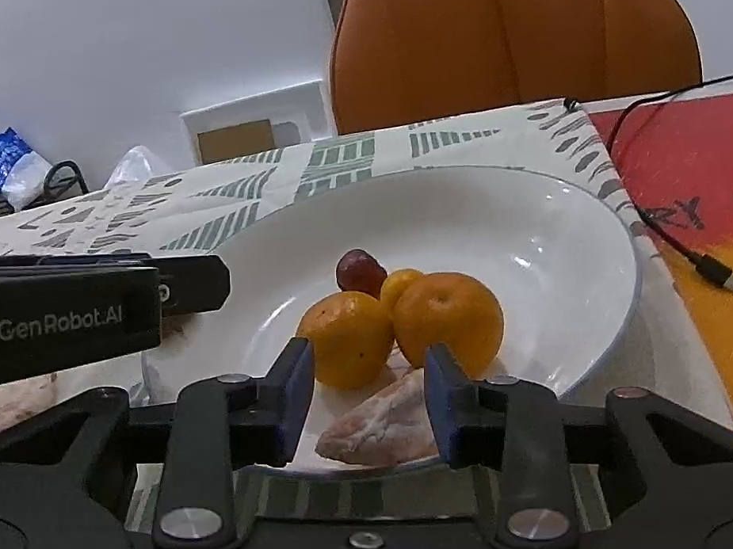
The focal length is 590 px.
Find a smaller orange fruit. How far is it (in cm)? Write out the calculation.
Location: (347, 330)
Edges: (329, 295), (369, 383)
Size in pixels = √((369 − 329)² + (383 − 295)²) = 97 px
Real size ≈ 3.8 cm
Distance from the camera = focal length × real size / size in pixels = 590 × 3.8 / 97 = 23.1 cm
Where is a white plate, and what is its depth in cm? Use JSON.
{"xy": [540, 241], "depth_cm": 26.3}
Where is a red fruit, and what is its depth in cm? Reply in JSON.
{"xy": [360, 273], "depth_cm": 27.4}
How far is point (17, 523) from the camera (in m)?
0.05
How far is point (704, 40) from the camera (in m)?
1.16
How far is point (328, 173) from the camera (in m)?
0.46
